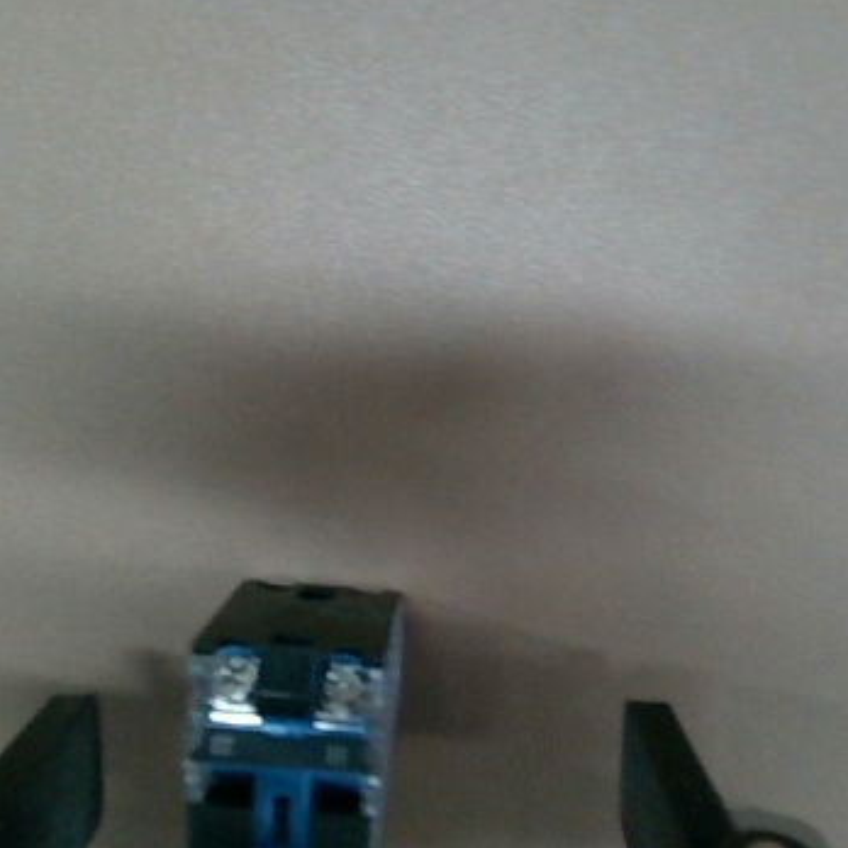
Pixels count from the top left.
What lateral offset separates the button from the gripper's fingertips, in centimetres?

left 1 centimetre

